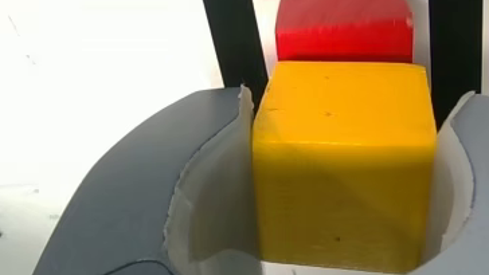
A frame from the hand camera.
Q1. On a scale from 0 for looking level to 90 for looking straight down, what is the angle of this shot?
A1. 58°

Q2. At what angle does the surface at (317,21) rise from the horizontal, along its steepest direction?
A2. 87°

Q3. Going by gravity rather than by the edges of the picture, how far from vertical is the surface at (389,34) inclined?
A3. 83°

